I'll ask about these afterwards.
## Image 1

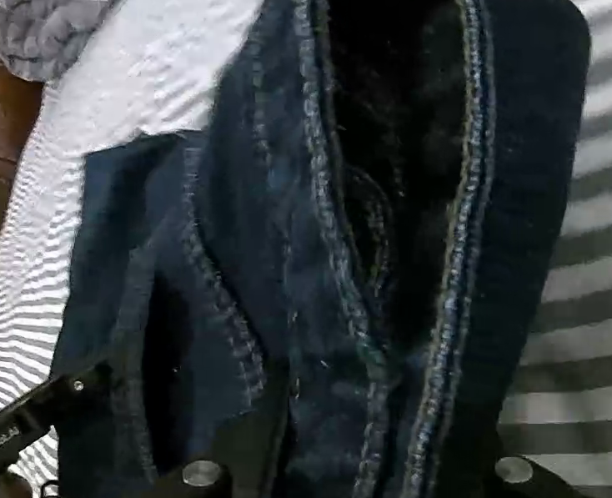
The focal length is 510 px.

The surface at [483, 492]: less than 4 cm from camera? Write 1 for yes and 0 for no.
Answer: 0
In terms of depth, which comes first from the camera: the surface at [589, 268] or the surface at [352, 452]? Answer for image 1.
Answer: the surface at [352, 452]
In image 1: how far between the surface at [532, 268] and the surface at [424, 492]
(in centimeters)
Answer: around 5.4 cm
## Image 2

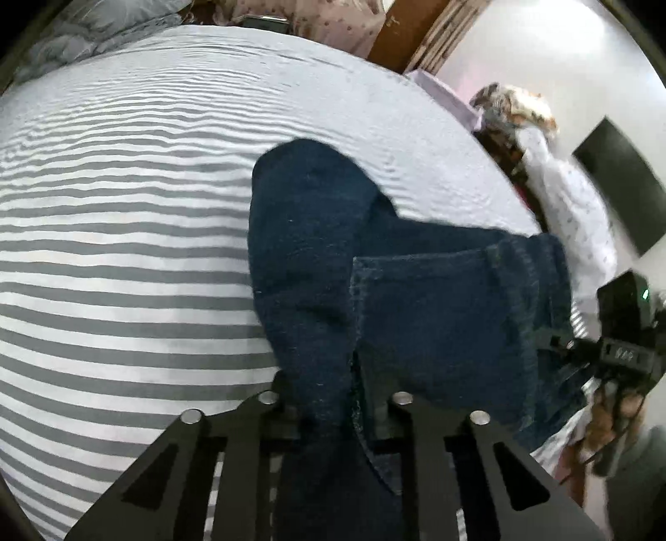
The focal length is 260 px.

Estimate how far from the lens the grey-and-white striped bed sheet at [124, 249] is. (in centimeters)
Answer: around 12.6 cm
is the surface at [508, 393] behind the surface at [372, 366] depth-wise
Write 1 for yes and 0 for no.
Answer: 1
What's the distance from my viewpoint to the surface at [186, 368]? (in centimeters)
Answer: around 11.6 cm
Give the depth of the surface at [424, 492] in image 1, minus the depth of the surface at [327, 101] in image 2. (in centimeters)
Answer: -27.4 cm
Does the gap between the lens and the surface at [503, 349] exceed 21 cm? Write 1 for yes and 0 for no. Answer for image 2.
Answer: 0
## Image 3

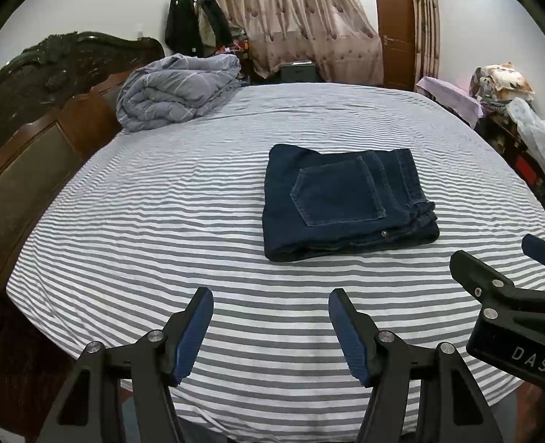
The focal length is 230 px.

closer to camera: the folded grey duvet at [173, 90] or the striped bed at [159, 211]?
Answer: the striped bed
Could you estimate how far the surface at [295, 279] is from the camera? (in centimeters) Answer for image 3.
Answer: around 28.8 cm
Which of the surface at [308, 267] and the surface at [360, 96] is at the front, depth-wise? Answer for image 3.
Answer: the surface at [308, 267]
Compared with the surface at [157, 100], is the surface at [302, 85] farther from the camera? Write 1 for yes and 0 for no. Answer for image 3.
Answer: 1
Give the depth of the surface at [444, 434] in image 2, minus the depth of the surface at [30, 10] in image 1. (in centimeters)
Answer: -91.0 cm
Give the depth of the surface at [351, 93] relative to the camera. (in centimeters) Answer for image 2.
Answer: around 41.8 cm
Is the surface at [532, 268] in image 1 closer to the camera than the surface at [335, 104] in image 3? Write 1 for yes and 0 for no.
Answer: 1
